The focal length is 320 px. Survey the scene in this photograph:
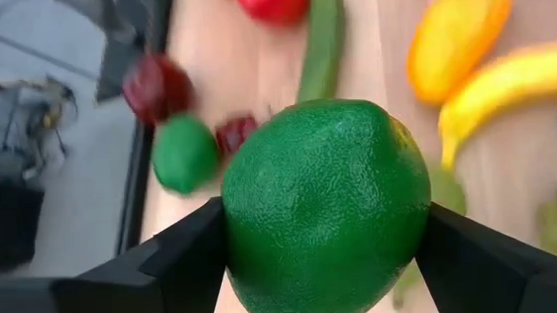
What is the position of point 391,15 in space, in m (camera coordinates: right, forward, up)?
(0.114, 0.318, 0.141)

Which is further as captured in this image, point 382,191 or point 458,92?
point 458,92

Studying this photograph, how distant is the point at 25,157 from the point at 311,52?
259.7cm

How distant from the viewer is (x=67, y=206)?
1.920 metres

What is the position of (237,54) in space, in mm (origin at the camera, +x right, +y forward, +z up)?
(-51, 403, 127)

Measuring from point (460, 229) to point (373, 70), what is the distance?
0.258m

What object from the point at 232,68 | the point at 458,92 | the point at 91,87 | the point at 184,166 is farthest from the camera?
the point at 91,87

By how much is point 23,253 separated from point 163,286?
2.425 metres

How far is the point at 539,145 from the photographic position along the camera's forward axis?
0.750ft

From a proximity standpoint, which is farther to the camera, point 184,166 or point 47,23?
point 47,23

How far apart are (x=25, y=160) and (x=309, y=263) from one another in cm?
273.8

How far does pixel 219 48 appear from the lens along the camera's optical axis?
0.423m

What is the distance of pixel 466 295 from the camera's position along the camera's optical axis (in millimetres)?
73

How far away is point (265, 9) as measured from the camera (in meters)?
0.331

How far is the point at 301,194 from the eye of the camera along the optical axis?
8.0 cm

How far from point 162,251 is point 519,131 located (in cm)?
27.1

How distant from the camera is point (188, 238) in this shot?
7.5 centimetres

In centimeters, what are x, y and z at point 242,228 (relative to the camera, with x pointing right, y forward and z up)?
(-1.0, 8.8, -2.0)

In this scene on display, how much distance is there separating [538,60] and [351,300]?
0.770ft

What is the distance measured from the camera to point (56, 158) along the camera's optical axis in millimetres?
2125

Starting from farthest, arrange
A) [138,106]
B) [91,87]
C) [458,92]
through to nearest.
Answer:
1. [91,87]
2. [138,106]
3. [458,92]

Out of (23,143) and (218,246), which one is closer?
(218,246)

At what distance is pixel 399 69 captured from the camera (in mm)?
297
